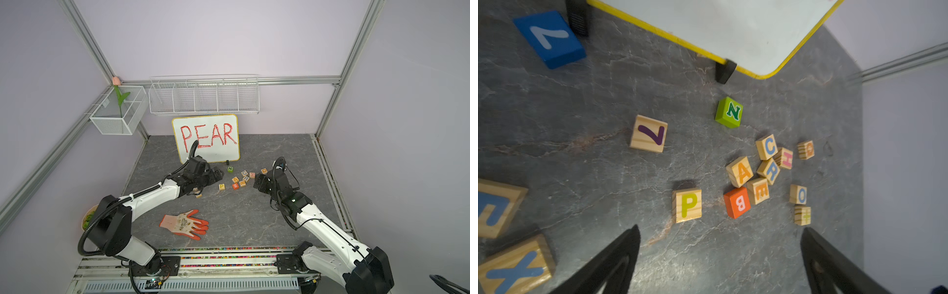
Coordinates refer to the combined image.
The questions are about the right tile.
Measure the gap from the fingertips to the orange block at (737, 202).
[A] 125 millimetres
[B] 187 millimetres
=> A
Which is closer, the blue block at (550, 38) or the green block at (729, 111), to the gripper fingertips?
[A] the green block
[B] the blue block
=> A
